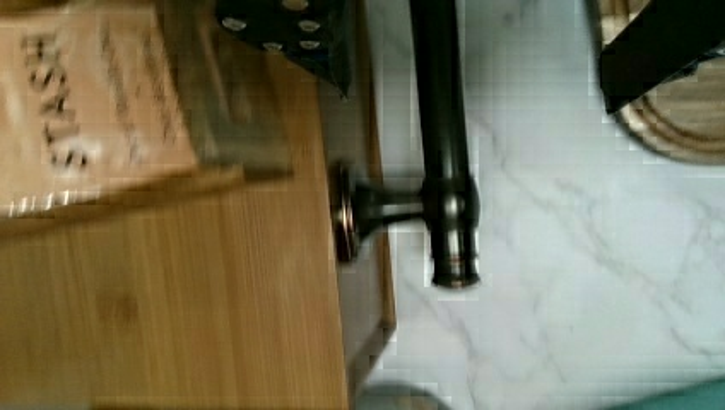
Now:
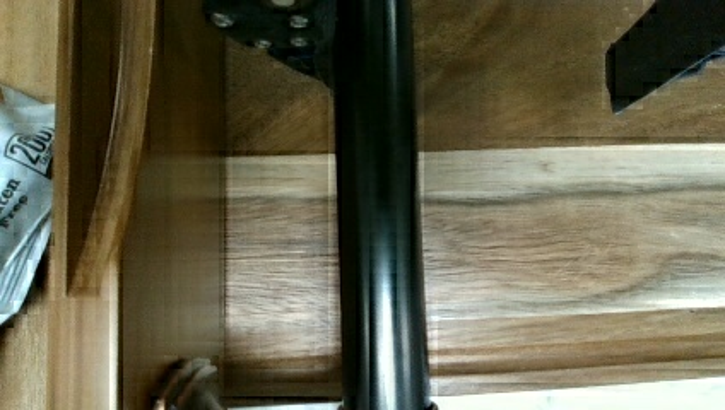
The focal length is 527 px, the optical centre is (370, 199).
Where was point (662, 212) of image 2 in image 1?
out of view
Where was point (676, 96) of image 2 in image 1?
out of view
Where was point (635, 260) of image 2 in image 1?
out of view
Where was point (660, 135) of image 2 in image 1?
out of view
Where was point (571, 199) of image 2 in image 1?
out of view
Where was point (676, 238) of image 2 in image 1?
out of view
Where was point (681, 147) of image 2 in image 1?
out of view
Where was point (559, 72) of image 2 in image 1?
out of view
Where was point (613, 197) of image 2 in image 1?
out of view
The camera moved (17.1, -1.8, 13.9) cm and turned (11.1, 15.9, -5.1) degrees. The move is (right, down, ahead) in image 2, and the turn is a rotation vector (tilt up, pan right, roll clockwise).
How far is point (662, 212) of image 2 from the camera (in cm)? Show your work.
Match in image 1: out of view, so can't triangulate
Depth ≈ 20.3 cm
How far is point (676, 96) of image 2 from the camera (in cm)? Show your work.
Match in image 1: out of view, so can't triangulate
Depth ≈ 20.9 cm
